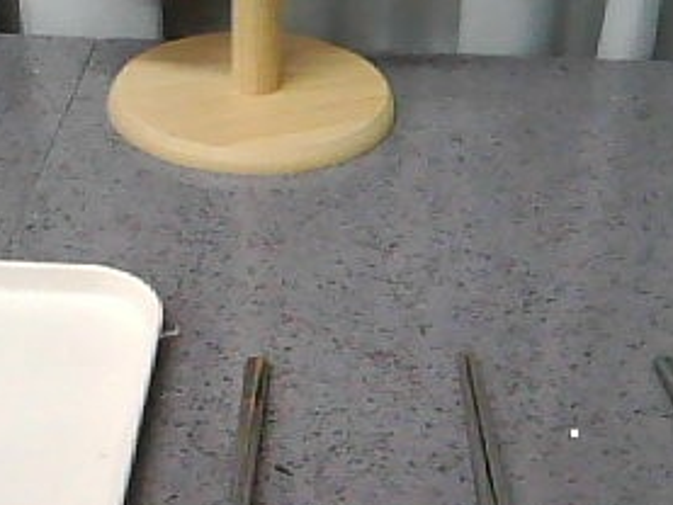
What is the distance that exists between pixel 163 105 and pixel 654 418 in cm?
29.2

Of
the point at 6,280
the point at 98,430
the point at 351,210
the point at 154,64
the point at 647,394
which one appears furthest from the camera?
the point at 154,64

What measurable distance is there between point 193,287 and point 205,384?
62 mm

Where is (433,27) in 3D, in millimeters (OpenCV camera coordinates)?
(57, -133, 711)

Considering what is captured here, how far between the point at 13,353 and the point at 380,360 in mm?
137

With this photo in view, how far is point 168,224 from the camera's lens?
1.734ft

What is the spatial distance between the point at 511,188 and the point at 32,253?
8.80 inches

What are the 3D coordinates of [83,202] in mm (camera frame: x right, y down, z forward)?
(-114, -22, 539)

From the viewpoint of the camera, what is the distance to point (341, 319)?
475 mm

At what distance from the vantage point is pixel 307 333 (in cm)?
46.6

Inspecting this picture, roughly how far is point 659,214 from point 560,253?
0.063m

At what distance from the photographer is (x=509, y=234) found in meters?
0.534

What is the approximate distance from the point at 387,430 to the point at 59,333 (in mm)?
132

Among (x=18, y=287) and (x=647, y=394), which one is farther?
(x=18, y=287)

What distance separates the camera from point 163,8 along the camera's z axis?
71.6 centimetres

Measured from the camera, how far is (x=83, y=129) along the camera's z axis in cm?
59.8

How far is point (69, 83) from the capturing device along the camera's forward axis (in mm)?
638

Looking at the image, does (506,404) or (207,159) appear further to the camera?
(207,159)

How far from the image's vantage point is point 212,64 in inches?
25.21

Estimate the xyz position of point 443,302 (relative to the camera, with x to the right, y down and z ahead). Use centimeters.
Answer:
(4.4, 2.0, 48.9)

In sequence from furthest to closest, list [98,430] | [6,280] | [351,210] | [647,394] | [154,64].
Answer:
[154,64] → [351,210] → [6,280] → [647,394] → [98,430]

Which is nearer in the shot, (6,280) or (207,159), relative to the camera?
(6,280)

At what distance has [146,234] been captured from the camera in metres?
0.520
